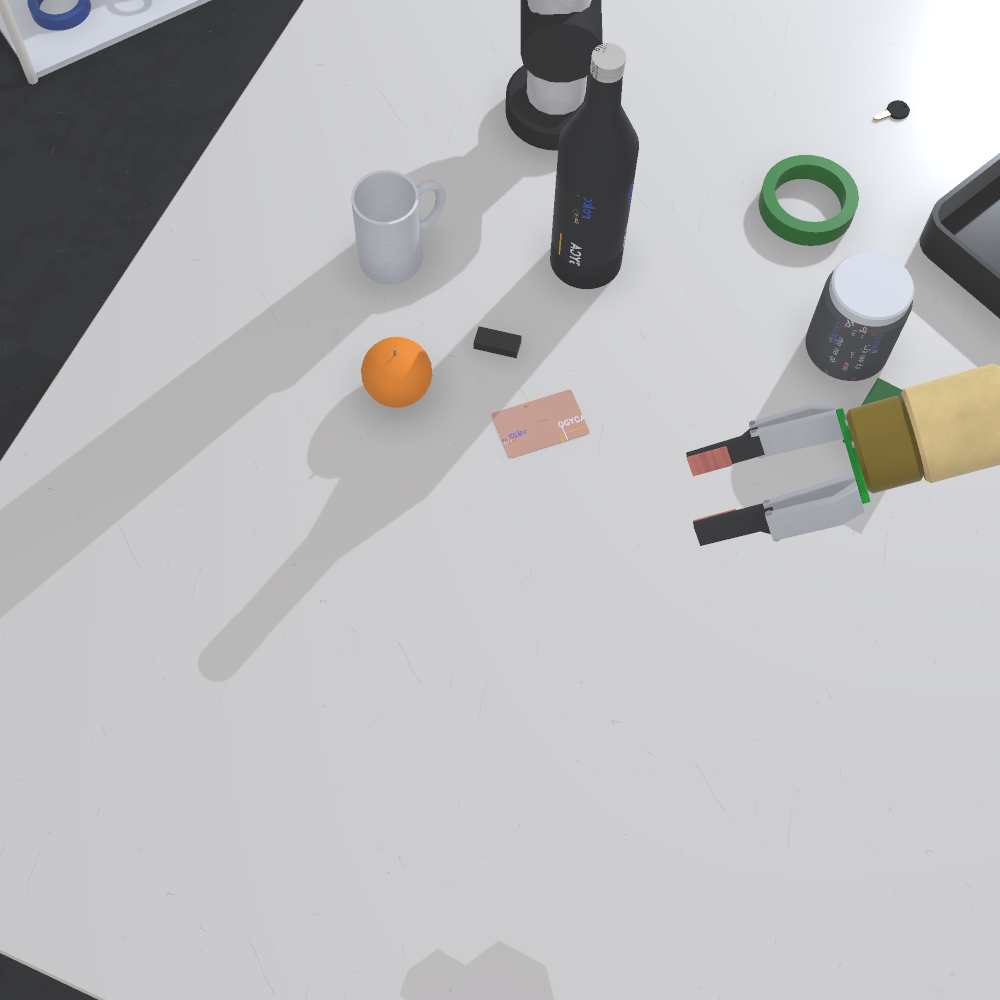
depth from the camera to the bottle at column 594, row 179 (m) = 1.35
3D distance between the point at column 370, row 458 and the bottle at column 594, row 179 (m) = 0.34
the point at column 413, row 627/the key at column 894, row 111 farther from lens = key at column 894, row 111
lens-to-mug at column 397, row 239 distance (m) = 1.45
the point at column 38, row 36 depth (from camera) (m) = 2.52
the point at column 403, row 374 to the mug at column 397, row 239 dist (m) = 0.15
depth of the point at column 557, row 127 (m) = 1.56
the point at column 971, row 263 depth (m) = 1.49
